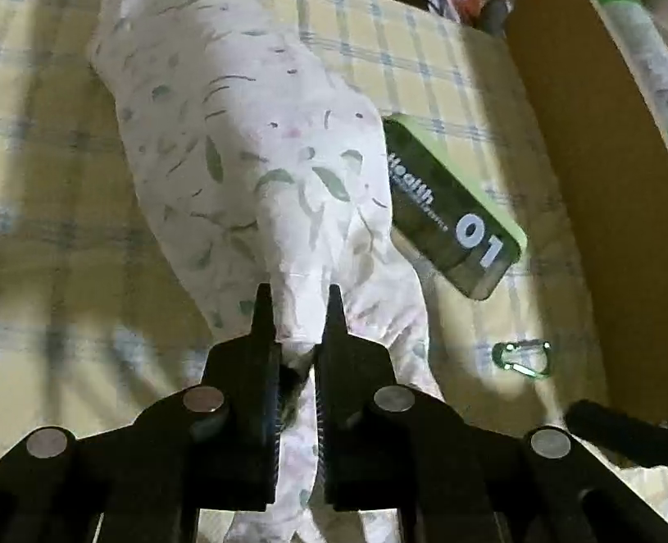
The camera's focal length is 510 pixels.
Need to know if the spot at pixel (x=510, y=334) is further from the camera than the spot at pixel (x=564, y=58). (yes/no)

no

Camera-to-spot at pixel (x=35, y=207) range?

roughly 18.3 cm

Camera distance of the spot at pixel (x=497, y=104)?

roughly 33.5 cm

What's the z-distance of the spot at pixel (x=266, y=373) from the camera?

roughly 9.0 cm

How far apart, point to point, are the spot at pixel (x=213, y=541) and the spot at pixel (x=32, y=65)?

roughly 22.8 cm

I'd like to know which is nearer the camera: the spot at pixel (x=213, y=541) or the spot at pixel (x=32, y=65).

the spot at pixel (x=213, y=541)

Checking: how far is the spot at pixel (x=266, y=373) from the spot at pixel (x=564, y=58)?

roughly 33.5 cm

